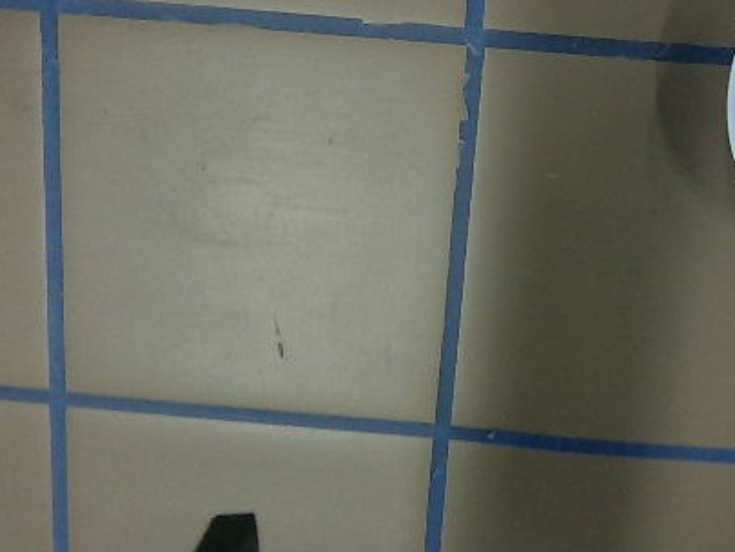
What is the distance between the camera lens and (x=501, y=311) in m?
0.500

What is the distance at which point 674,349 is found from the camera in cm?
49.4

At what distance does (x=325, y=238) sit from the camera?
0.500m

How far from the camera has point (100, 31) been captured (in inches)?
18.90

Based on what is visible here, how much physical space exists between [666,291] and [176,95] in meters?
0.306

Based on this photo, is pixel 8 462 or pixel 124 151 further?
pixel 8 462

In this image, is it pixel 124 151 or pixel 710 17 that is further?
pixel 124 151

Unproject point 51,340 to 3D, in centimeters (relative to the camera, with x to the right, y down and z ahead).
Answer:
(-19.3, 3.9, 54.0)

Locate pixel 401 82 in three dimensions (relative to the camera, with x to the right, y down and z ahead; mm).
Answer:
(19, -109, 467)

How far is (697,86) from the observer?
1.470 ft

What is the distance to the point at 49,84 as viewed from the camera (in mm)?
492

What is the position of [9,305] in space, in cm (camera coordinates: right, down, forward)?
(-21.6, 1.7, 53.7)

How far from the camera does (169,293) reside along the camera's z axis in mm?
522

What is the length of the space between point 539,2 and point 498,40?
0.099ft

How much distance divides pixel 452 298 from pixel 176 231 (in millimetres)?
168

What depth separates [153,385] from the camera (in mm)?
541

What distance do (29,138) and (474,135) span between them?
0.844 ft

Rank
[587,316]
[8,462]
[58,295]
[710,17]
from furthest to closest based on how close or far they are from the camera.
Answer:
[8,462], [58,295], [587,316], [710,17]

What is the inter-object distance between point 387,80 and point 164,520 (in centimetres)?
31.8

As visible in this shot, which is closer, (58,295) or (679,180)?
(679,180)

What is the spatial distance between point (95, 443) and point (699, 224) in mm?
396

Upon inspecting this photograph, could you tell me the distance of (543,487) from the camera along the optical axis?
53.0cm

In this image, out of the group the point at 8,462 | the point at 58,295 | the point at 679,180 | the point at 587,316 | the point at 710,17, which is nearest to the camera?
the point at 710,17
